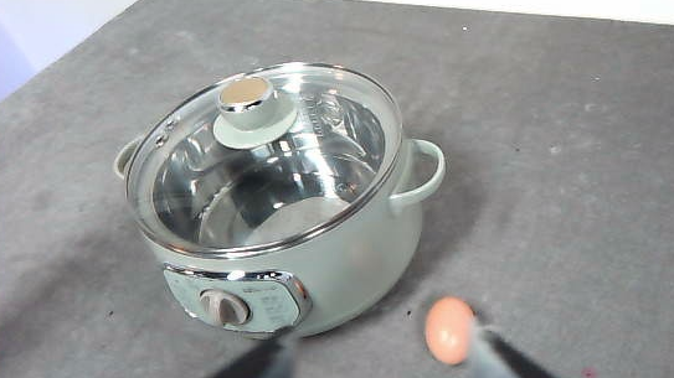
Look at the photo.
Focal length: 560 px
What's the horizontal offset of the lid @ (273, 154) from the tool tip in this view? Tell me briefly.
Estimate: 11.5 cm to the left.

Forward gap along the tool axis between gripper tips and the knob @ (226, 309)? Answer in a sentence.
It's 26.0 cm.

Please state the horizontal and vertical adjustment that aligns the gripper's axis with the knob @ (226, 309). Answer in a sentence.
In gripper coordinates, pointing the fingers straight at the knob @ (226, 309) calls for a shift of 12.5 cm to the left and 13.8 cm down.

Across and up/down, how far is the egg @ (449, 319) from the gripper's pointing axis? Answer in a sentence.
To center the egg @ (449, 319) on the tool axis, the gripper moves 4.7 cm to the right and 15.8 cm down.

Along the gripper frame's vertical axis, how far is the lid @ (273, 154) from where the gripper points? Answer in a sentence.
The up/down offset of the lid @ (273, 154) from the tool axis, in the gripper's own frame, is 5.7 cm down.

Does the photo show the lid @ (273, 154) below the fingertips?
No.

